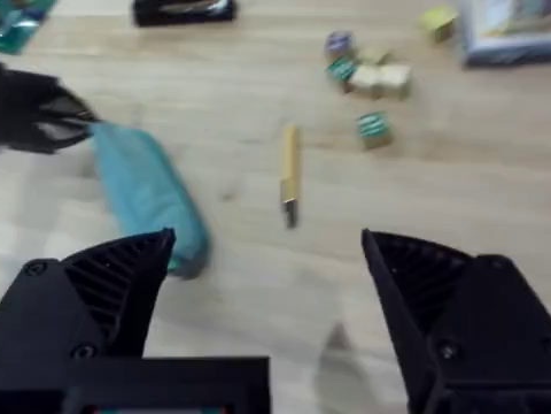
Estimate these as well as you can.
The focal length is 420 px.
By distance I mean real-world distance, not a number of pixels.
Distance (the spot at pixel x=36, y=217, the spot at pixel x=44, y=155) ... 107 mm.
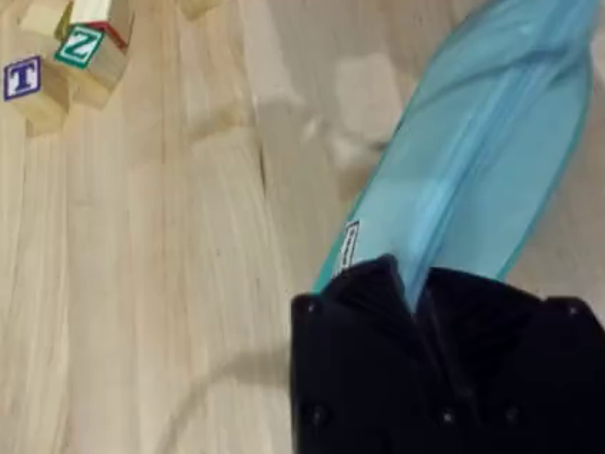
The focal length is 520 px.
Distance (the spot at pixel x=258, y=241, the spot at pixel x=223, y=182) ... 48 mm.
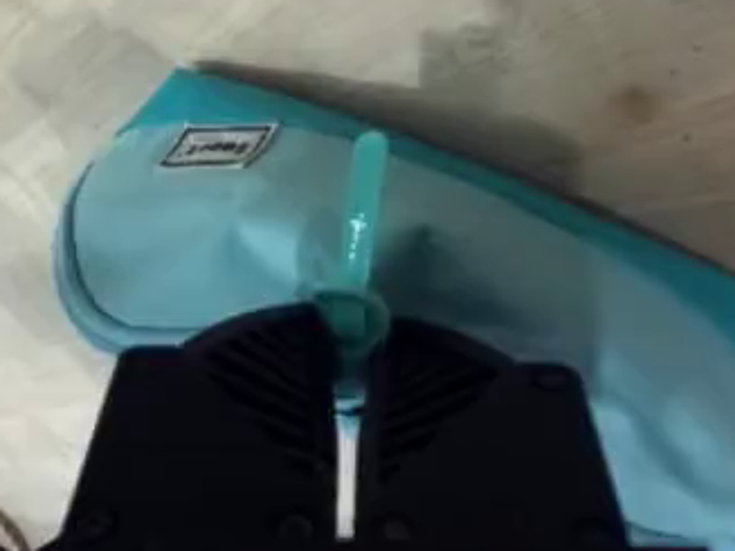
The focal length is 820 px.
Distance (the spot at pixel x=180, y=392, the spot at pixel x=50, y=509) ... 529 mm.
